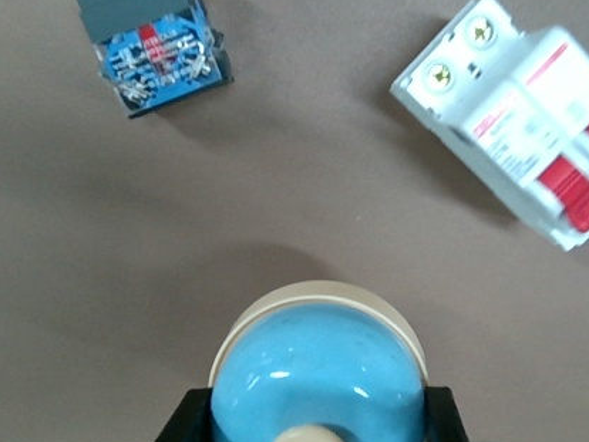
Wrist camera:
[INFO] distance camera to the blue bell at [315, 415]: 13.0 centimeters
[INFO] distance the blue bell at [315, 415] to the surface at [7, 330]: 14.9 centimeters
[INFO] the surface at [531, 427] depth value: 22.5 centimeters
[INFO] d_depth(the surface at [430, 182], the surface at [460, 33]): 5.1 centimeters
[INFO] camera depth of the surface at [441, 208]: 20.6 centimeters
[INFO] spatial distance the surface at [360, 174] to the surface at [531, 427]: 13.1 centimeters
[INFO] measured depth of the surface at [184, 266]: 21.6 centimeters
